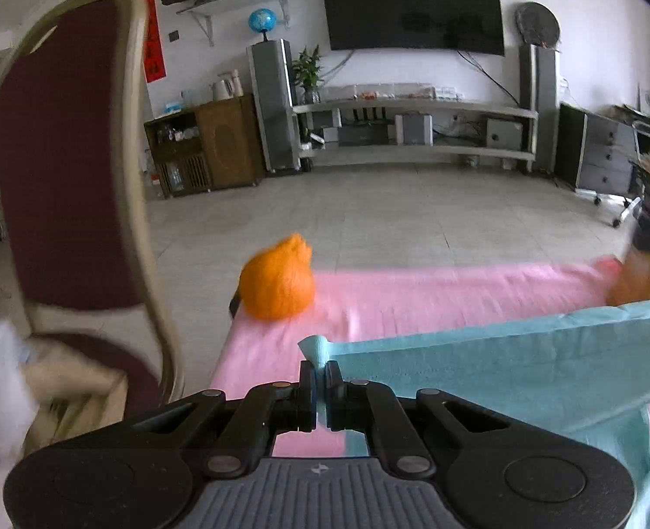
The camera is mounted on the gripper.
1. Not the pixel distance, the real one: how far is the surface at x=494, y=199 from the surface at x=178, y=434? Answer in m. Leave out the unit.
1.90
2. How far is the surface at x=494, y=199 from me, looking through this camera? Answer in m. Leave out the unit.
1.63
3. The surface at x=201, y=177 or the surface at x=133, y=180: which one is nearer the camera?
surface at x=133, y=180
4. distance from the surface at x=439, y=27 to the surface at x=133, y=180? Answer in m. Leave out the unit.
2.18
5. How far into the scene is the surface at x=439, y=27, counting from the camera? Answer in m. Leave out the unit.
1.59
